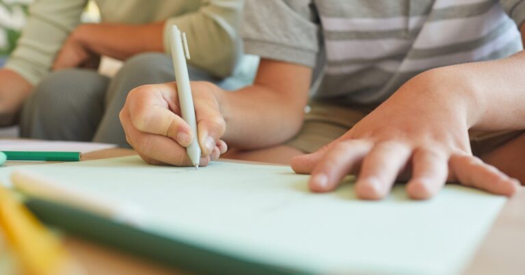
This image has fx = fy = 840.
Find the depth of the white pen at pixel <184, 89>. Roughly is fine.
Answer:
Around 787 mm
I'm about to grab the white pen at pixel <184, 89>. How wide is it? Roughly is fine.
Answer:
Around 13 mm
